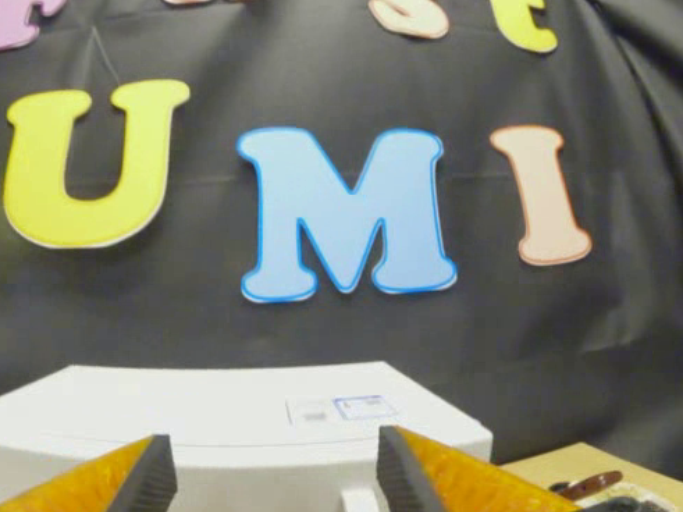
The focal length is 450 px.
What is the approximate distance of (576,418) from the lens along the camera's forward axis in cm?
71.5

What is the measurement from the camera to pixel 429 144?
78.1 cm

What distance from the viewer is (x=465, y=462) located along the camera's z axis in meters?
0.123

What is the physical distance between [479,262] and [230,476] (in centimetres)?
61.1

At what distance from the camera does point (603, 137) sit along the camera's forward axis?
34.59 inches

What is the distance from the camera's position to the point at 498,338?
727 mm

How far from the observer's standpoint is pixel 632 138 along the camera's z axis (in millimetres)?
882

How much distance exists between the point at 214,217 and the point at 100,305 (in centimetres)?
24.3

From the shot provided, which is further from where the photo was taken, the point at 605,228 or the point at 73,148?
the point at 605,228

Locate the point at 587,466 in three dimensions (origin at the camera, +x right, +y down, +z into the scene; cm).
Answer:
(42.7, 39.8, 58.5)

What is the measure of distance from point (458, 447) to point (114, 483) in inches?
9.03

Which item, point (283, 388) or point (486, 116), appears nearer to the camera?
point (283, 388)

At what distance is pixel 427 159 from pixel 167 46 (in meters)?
0.552

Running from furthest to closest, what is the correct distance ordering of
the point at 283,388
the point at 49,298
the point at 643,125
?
the point at 643,125 → the point at 49,298 → the point at 283,388

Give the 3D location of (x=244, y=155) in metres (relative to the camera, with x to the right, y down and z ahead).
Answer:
(-0.160, -0.191, 0.710)

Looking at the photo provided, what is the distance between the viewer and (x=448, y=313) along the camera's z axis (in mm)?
724

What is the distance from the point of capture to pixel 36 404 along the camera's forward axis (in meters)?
0.325

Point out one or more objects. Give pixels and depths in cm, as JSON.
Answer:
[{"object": "white microwave", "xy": [232, 507], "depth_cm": 24.3}]
